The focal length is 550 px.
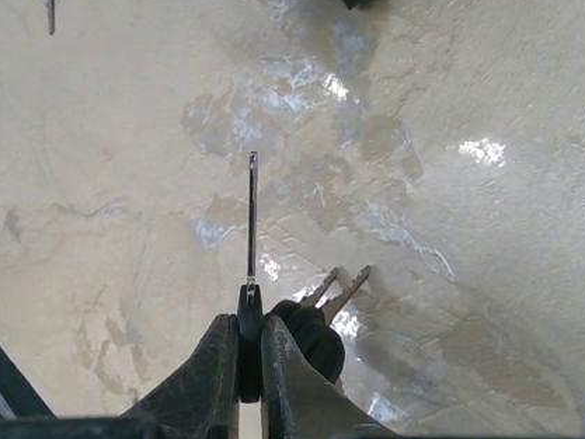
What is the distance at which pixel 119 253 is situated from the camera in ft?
0.94

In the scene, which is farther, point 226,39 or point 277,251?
point 226,39

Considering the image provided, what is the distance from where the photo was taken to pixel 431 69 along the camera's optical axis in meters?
0.21

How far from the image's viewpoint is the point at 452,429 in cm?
18.8

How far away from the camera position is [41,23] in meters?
0.35

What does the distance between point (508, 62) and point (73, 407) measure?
0.869 feet

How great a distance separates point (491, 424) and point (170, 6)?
245 mm

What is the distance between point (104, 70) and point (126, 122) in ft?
0.13

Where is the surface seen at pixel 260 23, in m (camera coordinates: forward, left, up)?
(0.257, 0.015, 0.089)

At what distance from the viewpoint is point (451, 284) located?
19.6 centimetres

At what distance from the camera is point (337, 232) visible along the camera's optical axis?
0.22 m

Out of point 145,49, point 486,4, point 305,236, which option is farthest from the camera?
point 145,49

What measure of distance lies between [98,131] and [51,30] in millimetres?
89

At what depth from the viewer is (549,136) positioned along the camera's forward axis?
0.614ft

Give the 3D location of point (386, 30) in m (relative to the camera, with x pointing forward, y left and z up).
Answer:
(0.223, -0.036, 0.073)

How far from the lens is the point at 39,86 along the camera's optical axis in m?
0.34

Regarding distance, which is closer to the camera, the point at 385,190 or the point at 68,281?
the point at 385,190

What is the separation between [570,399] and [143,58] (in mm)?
250

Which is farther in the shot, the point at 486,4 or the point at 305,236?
the point at 305,236

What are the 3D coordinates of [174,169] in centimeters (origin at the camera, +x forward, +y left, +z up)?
(27.2, 5.8, 2.5)

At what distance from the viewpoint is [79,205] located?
0.31m

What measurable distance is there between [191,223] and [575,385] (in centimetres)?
17.0

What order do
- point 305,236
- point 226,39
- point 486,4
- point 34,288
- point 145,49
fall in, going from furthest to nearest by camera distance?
point 34,288 → point 145,49 → point 226,39 → point 305,236 → point 486,4
